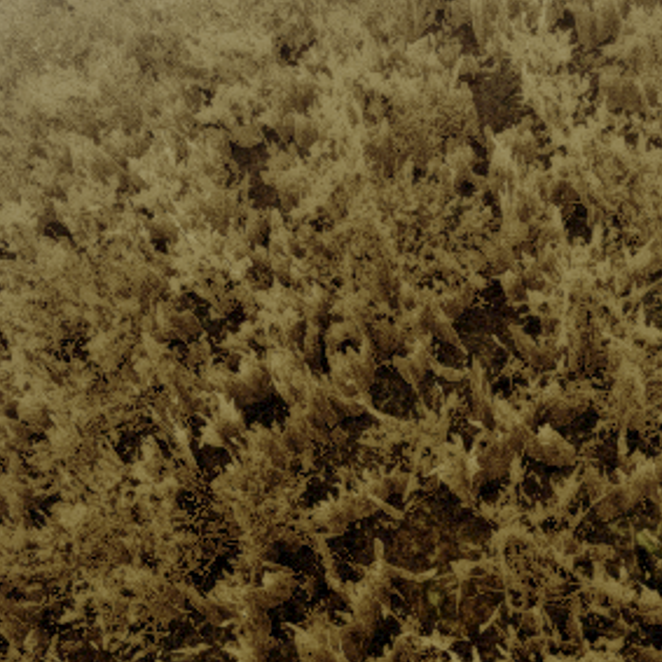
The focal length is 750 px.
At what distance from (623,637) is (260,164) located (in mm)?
3568

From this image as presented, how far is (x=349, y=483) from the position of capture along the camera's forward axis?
354cm

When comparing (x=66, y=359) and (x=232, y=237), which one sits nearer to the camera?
(x=232, y=237)

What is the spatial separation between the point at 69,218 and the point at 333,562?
3068 millimetres

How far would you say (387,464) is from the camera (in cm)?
355

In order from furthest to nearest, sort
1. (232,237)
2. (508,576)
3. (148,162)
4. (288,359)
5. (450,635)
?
(148,162) > (232,237) > (288,359) > (450,635) > (508,576)

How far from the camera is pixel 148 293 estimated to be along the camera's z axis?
172 inches

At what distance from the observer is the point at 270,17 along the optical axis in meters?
5.21

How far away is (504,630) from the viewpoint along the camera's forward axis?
3.01 meters

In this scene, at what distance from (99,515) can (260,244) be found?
6.66ft

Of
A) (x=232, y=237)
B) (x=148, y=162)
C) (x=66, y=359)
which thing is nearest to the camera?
(x=232, y=237)

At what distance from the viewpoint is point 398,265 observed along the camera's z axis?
370 centimetres

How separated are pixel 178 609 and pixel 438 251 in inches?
79.2

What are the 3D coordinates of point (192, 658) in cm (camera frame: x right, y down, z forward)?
(-63, 146, 323)

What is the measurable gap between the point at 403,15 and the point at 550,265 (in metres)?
2.33

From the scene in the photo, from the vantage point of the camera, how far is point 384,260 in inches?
149

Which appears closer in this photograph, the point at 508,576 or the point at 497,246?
the point at 508,576

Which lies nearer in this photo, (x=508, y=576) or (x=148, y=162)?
(x=508, y=576)

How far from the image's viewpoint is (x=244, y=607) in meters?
3.13

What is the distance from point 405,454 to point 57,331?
86.9 inches

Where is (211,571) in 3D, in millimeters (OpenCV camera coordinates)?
(-577, 1140, 3447)

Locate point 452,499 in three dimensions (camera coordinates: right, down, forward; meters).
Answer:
(0.50, 0.74, 3.37)

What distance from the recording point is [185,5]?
584 cm
